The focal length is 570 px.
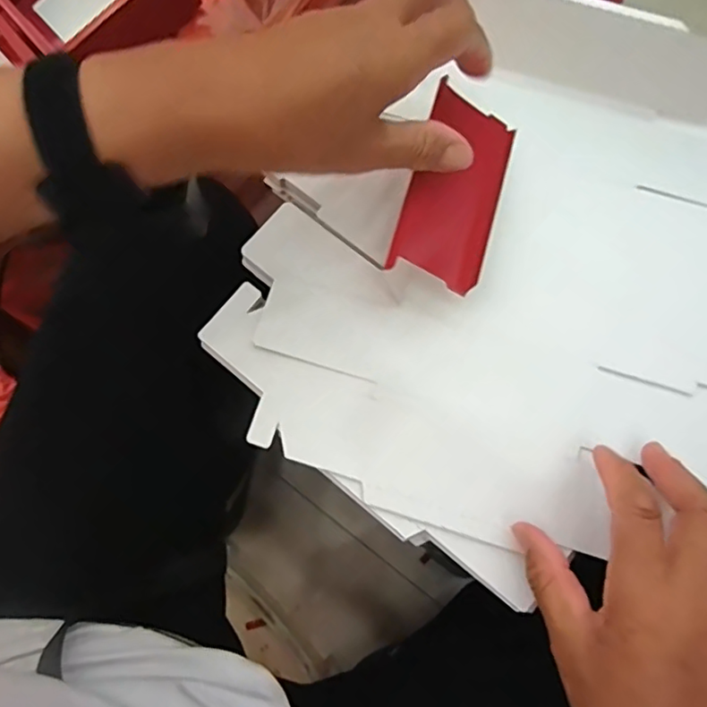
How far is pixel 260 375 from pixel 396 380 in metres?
0.08

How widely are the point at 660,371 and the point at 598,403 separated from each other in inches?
1.76

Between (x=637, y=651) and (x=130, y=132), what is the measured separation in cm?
30.4

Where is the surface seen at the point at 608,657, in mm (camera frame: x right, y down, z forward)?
(116, 138, 258)

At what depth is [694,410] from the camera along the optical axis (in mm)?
345

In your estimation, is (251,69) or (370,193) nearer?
(251,69)

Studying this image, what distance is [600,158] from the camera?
381 mm

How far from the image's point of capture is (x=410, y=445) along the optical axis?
1.120ft

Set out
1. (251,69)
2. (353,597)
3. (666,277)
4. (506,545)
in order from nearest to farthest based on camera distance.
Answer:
1. (251,69)
2. (506,545)
3. (666,277)
4. (353,597)

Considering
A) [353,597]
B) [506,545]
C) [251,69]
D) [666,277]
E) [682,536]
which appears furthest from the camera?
[353,597]

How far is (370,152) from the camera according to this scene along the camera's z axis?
0.27m

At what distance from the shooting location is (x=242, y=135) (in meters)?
0.24

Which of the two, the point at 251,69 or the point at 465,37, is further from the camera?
the point at 465,37

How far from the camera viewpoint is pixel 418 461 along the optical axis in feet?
1.11

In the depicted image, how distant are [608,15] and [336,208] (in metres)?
0.21

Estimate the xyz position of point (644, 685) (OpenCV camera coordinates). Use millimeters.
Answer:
(125, 143, 244)

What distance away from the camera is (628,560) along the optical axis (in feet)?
0.86

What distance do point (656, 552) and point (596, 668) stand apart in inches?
2.36

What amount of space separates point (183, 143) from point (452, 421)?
21.4 centimetres

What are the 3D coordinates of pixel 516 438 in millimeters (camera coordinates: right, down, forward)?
(99, 52, 344)

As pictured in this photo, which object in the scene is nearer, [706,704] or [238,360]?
[706,704]

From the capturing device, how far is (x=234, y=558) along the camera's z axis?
781 millimetres

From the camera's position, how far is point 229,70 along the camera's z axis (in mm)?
228
